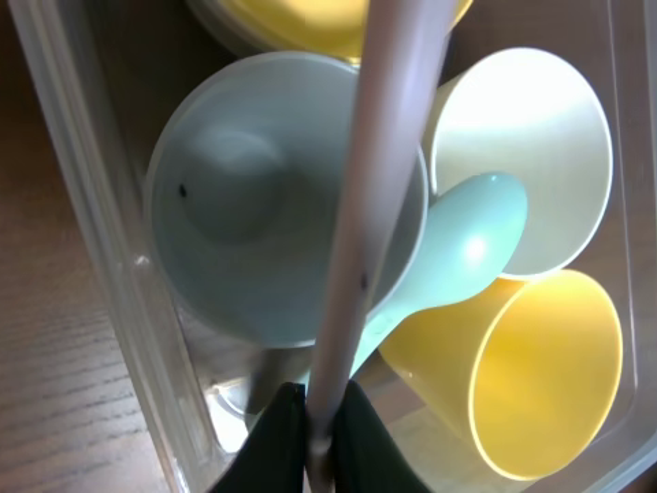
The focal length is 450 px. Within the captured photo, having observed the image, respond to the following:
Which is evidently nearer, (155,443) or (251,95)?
(251,95)

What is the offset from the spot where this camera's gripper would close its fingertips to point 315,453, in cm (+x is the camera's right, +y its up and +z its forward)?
(0.3, -0.5, -1.2)

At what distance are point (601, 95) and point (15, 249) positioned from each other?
0.33 metres

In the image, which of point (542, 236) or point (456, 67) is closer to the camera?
point (542, 236)

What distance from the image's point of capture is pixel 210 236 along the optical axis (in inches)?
7.08

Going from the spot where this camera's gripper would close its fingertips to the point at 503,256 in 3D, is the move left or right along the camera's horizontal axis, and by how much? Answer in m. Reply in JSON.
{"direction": "right", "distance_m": 0.058}

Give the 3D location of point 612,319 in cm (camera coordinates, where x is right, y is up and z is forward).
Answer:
(10.6, -2.7, 17.0)

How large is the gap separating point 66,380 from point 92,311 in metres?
0.03

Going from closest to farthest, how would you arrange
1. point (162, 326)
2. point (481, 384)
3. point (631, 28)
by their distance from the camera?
point (162, 326) < point (481, 384) < point (631, 28)

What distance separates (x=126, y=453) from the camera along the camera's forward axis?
7.37 inches

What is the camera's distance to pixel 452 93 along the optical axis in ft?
0.48

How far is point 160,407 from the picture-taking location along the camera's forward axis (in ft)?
0.63

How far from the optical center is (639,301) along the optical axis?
1.080 feet

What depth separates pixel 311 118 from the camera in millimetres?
141

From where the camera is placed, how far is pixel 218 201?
18.0cm

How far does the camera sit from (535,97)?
0.541 ft

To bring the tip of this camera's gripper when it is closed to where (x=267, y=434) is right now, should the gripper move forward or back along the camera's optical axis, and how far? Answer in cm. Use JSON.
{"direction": "back", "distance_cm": 2.6}

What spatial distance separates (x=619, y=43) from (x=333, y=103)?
26.3cm

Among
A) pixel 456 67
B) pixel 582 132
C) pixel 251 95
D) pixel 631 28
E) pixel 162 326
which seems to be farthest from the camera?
pixel 631 28

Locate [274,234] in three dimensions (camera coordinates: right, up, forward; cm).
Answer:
(-2.3, 0.5, 18.6)

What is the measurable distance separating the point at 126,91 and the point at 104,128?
17 mm

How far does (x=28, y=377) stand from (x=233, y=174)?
0.373 feet

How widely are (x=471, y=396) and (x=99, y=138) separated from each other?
0.544 feet

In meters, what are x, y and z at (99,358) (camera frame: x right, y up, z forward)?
(-0.095, -0.046, 0.179)

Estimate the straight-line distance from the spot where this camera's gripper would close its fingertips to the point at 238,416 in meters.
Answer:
0.13

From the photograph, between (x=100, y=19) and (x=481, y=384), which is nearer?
(x=100, y=19)

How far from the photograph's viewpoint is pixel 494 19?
247 millimetres
